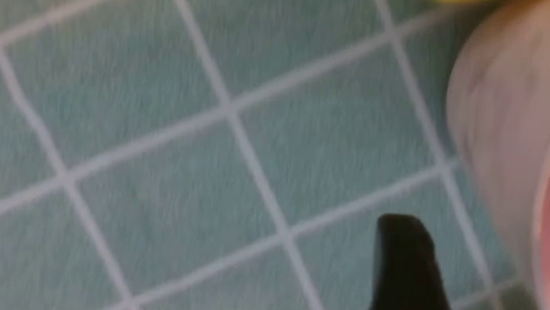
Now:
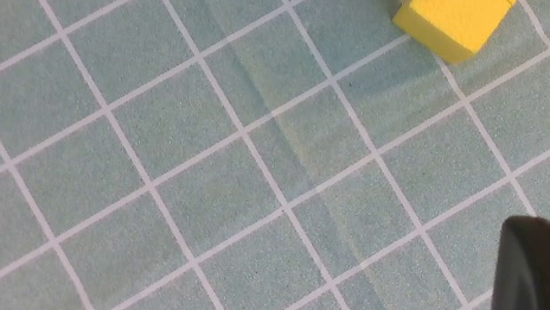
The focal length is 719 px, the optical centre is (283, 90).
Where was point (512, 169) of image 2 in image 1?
out of view
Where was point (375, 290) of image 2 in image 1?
out of view
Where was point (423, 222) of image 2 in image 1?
out of view
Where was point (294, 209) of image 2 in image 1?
out of view
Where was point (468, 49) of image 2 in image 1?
out of view
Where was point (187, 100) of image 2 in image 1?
out of view
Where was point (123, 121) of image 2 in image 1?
out of view
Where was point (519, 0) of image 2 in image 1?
out of view
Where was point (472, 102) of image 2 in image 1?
out of view
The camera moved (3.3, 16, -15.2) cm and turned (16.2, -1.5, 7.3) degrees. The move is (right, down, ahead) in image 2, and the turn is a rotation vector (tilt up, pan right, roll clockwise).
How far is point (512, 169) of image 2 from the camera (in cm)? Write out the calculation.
Same point in image 1: out of view, so can't triangulate
Depth by eye ≈ 33.9 cm
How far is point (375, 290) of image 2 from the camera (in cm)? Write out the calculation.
Same point in image 1: out of view, so can't triangulate
Depth by eye ≈ 33.0 cm
